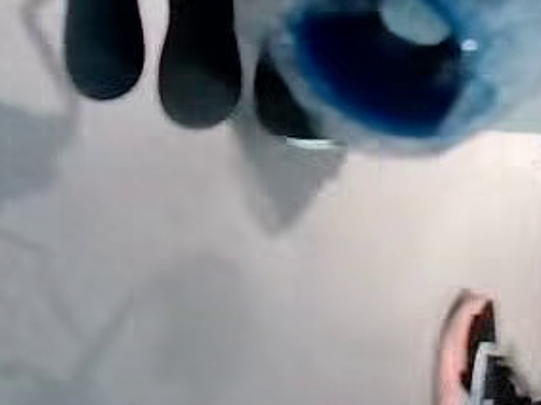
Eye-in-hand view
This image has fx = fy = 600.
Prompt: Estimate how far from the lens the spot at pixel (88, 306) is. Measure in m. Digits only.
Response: 0.494

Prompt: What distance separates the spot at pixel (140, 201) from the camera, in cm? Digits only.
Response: 52.5

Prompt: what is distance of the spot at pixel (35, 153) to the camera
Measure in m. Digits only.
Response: 0.456

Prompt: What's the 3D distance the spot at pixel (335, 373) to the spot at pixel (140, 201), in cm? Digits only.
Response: 33.1

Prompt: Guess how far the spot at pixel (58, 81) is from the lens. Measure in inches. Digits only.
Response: 18.2

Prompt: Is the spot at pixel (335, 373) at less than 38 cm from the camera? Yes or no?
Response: No

